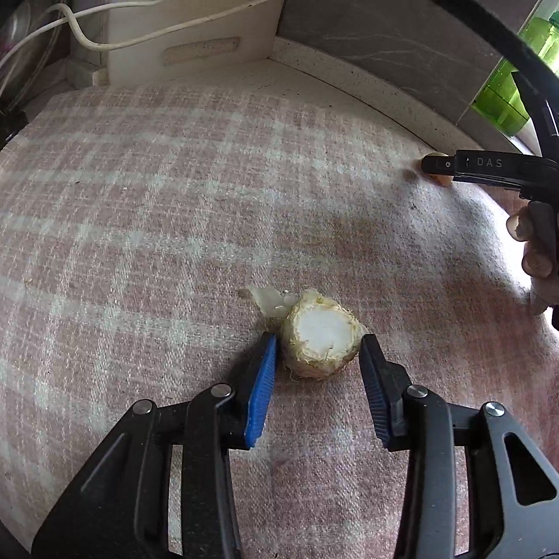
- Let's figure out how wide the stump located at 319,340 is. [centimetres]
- about 3.4 centimetres
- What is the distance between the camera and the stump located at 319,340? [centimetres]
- about 11.2 centimetres
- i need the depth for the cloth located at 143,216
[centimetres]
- about 13.3 centimetres
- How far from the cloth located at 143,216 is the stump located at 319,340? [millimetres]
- about 124 millimetres
